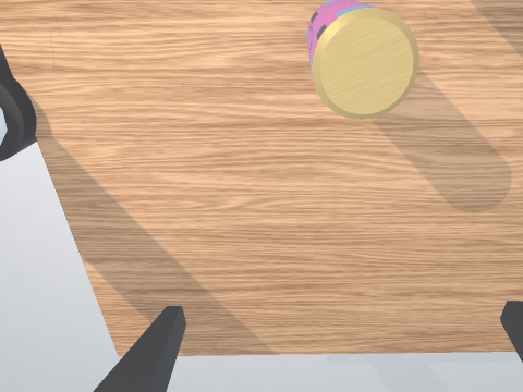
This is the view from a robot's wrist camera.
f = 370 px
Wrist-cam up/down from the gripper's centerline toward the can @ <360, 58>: up
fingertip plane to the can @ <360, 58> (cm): 12
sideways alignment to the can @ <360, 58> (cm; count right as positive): 2
